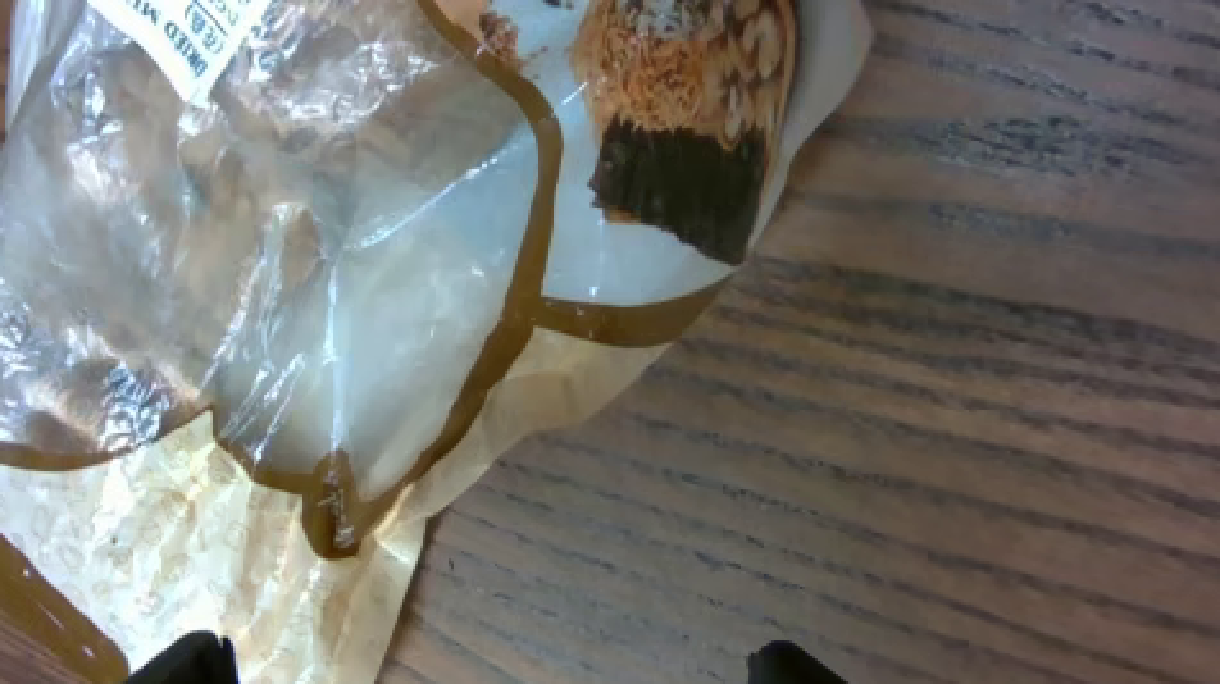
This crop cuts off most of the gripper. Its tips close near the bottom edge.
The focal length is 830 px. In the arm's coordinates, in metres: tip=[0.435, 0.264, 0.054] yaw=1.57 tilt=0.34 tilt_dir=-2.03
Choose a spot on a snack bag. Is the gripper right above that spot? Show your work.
Snack bag: at (378, 188)
Going straight down, the gripper lands at: (613, 482)
Error right in the picture ≈ -0.034 m
Error up in the picture ≈ 0.053 m
Picture right, in the arm's axes = (cos(yaw), sin(yaw)) = (cos(1.57), sin(1.57)) = (0.001, 1.000)
Picture up, in the arm's axes = (-sin(yaw), cos(yaw)) = (-1.000, 0.001)
Move = error right × picture right + error up × picture up = -0.034 × (0.001, 1.000) + 0.053 × (-1.000, 0.001) = (-0.053, -0.034) m
Goal = tip + move = (0.435, 0.264) + (-0.053, -0.034) = (0.382, 0.230) m
Length of the move = √((-0.053)² + (-0.034)²) = 0.063 m
Lined up (within 0.02 m)? 0.063 ≥ 0.02, so no
